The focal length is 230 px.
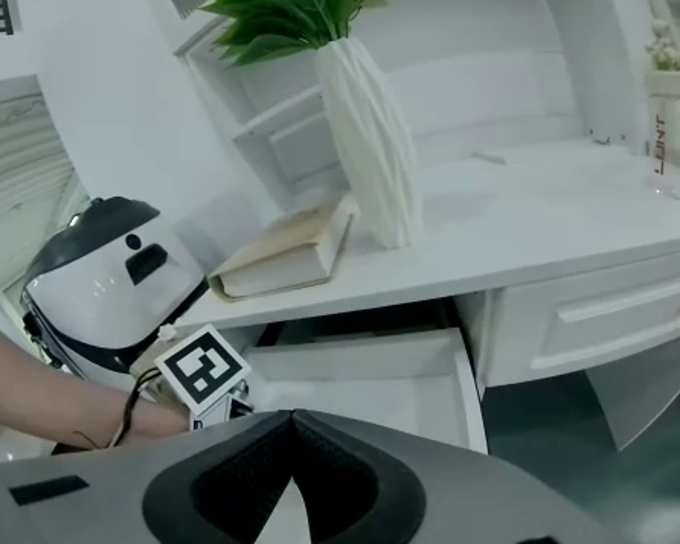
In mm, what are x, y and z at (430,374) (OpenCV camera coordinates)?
(135, 145, 313)

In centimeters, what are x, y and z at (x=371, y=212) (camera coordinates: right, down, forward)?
(3.3, -6.2, 24.1)

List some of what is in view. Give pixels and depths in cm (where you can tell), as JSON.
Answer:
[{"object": "open book", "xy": [287, 256], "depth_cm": 23.3}, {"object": "shut drawer", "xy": [622, 314]}, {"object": "white vase", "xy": [371, 150], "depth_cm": 20.0}]

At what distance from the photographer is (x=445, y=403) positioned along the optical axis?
27.0cm

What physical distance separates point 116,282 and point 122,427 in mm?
554

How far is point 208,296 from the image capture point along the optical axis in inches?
13.05

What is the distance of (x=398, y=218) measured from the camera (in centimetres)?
23.4

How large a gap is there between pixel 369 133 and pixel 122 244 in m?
0.718

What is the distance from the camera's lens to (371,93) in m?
0.181

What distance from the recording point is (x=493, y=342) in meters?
0.213

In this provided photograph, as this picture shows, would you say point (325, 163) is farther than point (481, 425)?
Yes

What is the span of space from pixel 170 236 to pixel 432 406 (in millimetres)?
885

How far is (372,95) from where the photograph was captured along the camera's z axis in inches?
7.14

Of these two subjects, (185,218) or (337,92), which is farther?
(185,218)

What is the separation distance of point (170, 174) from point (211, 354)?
0.972 m

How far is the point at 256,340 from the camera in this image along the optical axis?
429 millimetres

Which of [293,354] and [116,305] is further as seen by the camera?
[116,305]

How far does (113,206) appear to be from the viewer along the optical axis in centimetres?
49.9
